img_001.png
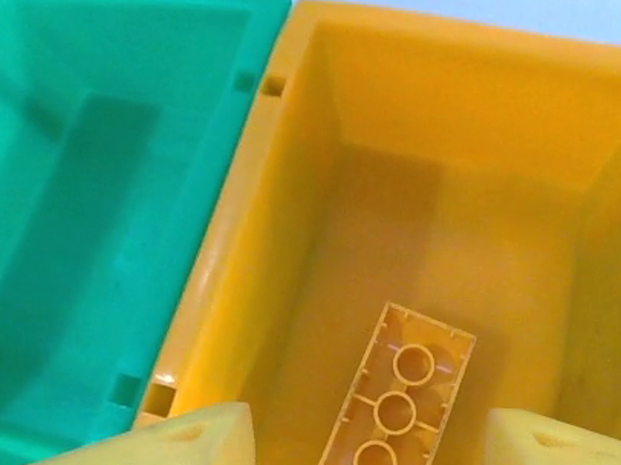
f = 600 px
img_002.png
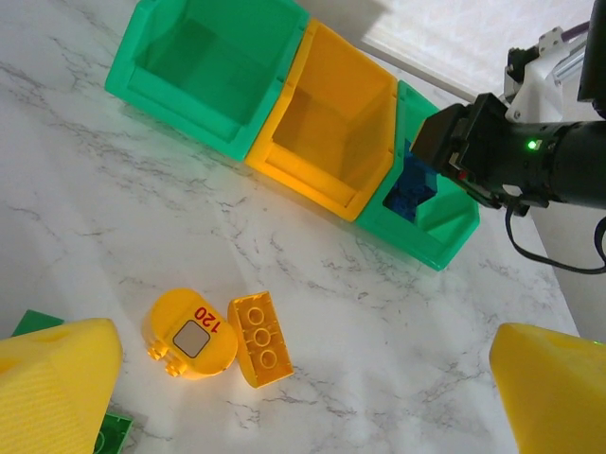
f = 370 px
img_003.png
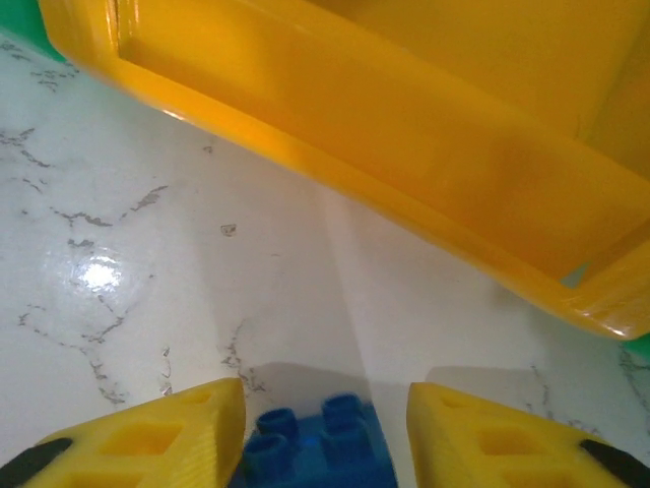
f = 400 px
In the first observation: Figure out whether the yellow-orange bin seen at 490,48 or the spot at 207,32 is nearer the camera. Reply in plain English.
It's the yellow-orange bin seen at 490,48.
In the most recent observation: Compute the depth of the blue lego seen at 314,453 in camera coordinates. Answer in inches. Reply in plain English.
Somewhere near 3.1 in.
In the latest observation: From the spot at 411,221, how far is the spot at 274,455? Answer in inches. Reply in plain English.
My estimate is 2.0 in.
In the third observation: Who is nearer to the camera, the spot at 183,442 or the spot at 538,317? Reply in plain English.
The spot at 183,442, it seems.
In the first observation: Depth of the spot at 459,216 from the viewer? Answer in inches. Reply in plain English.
Roughly 9.0 in from the viewpoint.
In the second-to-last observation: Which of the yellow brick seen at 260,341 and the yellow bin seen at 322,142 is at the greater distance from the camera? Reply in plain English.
I'd go with the yellow bin.
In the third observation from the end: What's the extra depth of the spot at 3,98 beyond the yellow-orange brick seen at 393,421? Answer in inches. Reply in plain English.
1.4 in.
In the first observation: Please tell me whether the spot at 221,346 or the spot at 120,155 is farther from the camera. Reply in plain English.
The spot at 120,155 is further away.
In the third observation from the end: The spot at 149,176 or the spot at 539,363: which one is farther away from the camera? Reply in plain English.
Looks like the spot at 149,176.
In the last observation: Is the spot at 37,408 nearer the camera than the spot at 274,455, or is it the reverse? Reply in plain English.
The spot at 274,455 sits closer.
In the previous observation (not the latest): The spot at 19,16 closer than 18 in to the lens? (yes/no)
yes
